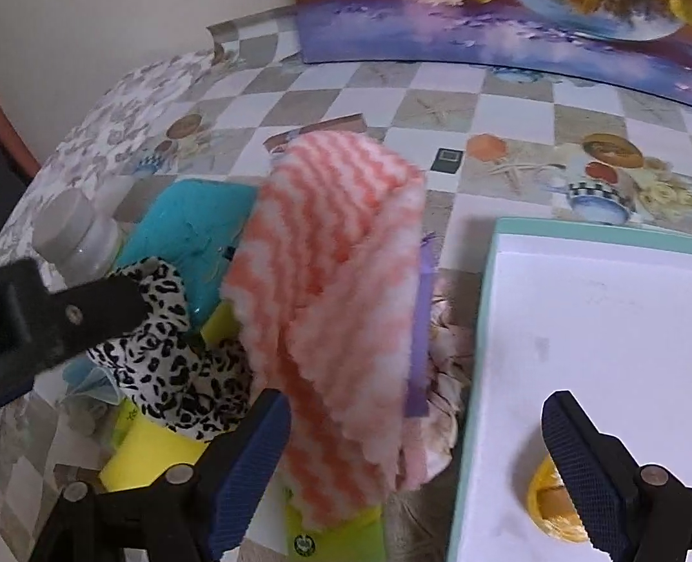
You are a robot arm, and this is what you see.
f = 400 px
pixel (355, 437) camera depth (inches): 5.2
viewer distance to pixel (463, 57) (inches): 13.1
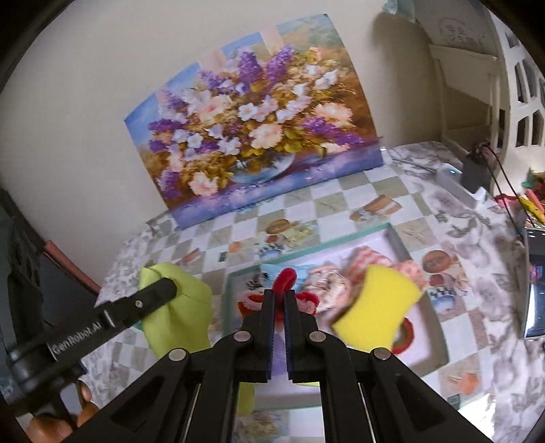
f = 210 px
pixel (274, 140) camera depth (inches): 16.8
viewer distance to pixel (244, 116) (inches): 15.8
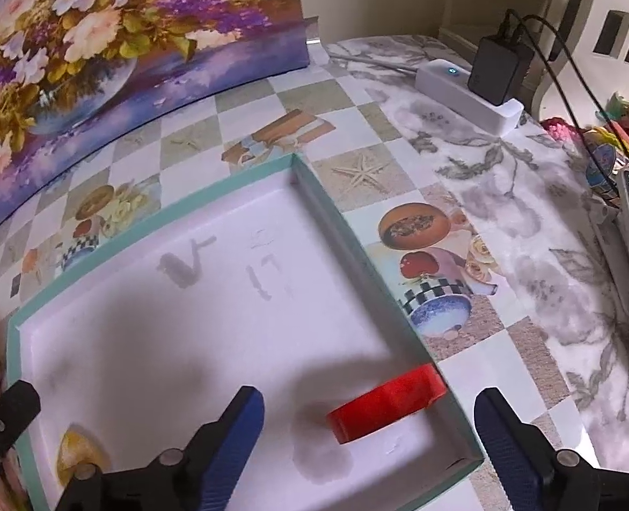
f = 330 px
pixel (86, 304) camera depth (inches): 8.7
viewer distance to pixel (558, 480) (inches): 1.9
